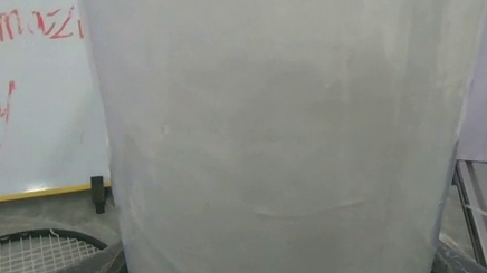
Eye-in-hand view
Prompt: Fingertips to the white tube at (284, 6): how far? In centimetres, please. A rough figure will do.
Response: approx 10 cm

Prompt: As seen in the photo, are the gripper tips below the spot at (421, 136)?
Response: yes

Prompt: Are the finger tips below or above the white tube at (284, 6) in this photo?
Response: below

